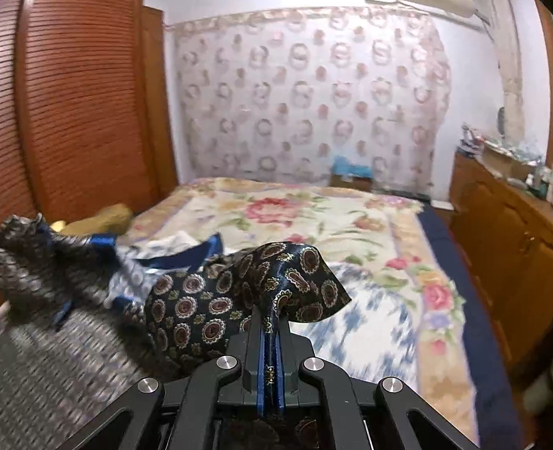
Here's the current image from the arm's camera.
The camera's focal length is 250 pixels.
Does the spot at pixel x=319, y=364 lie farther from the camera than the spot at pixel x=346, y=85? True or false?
false
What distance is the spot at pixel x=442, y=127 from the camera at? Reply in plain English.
Its depth is about 1.58 meters.
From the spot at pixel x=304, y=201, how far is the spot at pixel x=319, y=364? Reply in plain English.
Estimated: 1.22 meters.
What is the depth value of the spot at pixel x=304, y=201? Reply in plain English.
I'd say 1.27 meters.
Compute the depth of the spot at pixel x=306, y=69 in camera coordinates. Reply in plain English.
1.68 meters.
